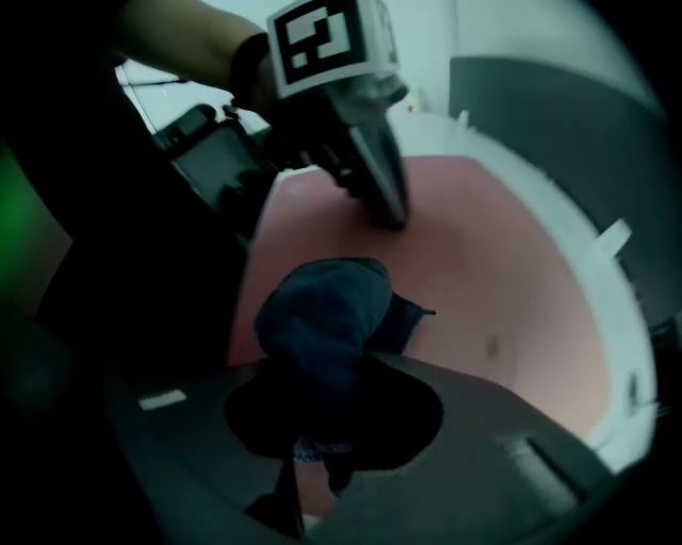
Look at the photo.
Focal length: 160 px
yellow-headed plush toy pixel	not found
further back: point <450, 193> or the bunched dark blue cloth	point <450, 193>
